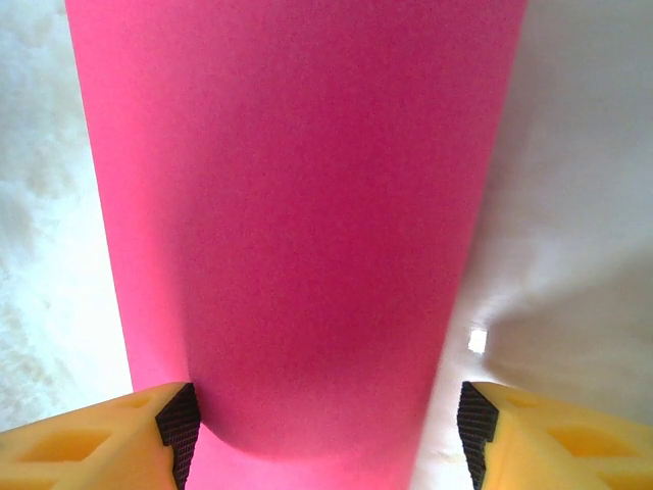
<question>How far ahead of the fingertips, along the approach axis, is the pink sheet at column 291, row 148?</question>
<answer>About 1.0 cm along the axis.</answer>
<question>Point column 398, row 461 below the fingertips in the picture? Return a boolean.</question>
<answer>True.</answer>
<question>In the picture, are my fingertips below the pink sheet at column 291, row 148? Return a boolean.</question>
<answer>True.</answer>
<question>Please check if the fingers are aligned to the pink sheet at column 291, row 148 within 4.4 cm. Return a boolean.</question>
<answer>false</answer>
